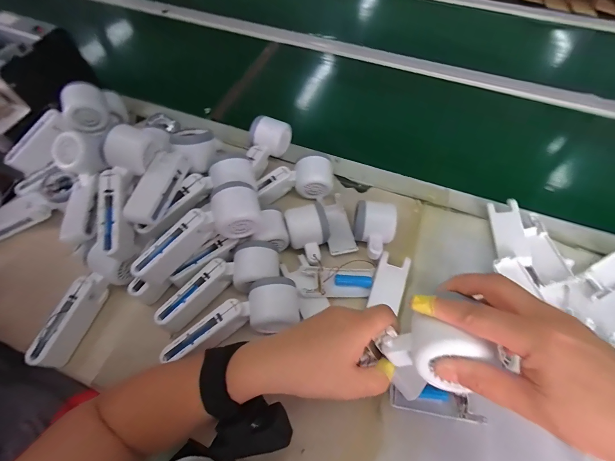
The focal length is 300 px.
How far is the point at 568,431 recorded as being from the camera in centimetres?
16.6

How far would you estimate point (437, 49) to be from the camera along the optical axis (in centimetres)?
146.4

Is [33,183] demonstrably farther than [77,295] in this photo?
Yes

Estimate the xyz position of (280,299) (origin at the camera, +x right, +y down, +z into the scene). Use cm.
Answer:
(-3.1, 7.9, 34.9)

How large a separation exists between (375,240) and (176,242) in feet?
0.82

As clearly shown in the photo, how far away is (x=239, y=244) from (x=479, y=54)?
5.276 ft

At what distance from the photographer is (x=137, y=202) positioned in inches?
13.93

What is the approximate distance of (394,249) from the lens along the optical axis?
426 millimetres

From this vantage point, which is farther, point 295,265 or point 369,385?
point 295,265

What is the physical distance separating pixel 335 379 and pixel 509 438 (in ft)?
0.77

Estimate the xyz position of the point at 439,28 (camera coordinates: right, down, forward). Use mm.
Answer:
(598, -914, 1377)

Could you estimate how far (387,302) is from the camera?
0.39 m

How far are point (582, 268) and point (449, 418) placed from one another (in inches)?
10.99

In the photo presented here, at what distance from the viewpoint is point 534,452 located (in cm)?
32.0

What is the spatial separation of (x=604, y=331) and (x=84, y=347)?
630mm

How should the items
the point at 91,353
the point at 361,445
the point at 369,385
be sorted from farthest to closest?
the point at 91,353, the point at 361,445, the point at 369,385

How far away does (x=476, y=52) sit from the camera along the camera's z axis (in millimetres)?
1425

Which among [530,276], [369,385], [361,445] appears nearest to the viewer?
[369,385]

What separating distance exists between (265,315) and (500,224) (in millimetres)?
353

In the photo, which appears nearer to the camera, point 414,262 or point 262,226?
point 262,226

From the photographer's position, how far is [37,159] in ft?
1.36

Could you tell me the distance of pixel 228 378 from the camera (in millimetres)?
241

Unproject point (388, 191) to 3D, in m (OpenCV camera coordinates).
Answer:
(0.130, -0.063, 0.487)
